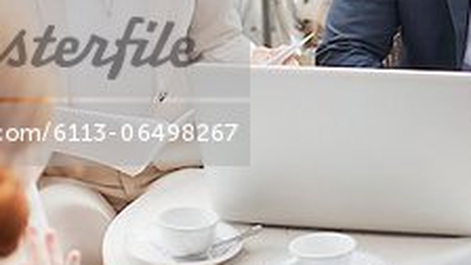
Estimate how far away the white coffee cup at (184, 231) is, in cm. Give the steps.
Opposite edges: (157, 221), (219, 221)
Physical size ≈ 9.4 cm
Size in the image = 219 - 157 = 62 px
Focal length ≈ 2420 px
Depth = focal length · physical size / size in the image = 2420 · 9.4 / 62 = 366.9 cm
